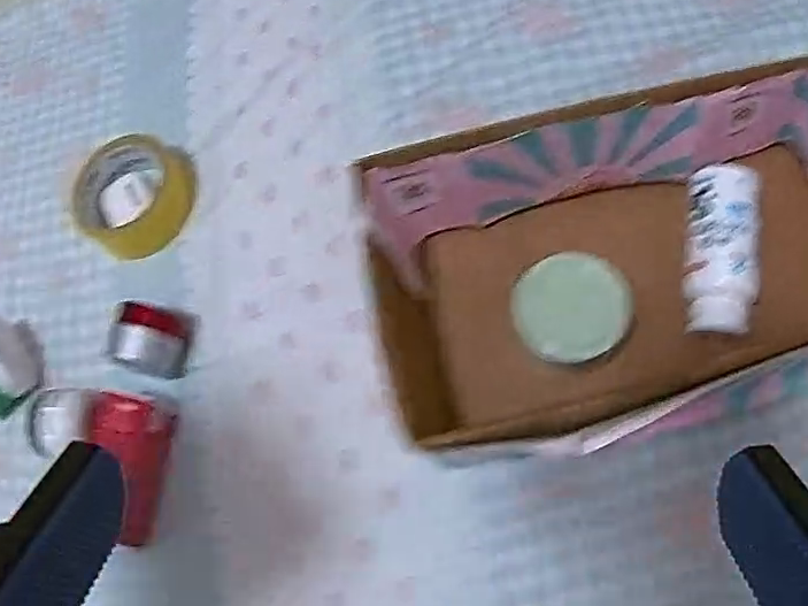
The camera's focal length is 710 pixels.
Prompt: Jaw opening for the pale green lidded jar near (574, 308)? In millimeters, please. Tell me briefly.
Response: About 72mm.

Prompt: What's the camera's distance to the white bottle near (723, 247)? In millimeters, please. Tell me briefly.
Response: The white bottle near (723, 247) sits about 401mm away.

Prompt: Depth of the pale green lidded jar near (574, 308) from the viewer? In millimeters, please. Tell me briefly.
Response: 403mm, roughly.

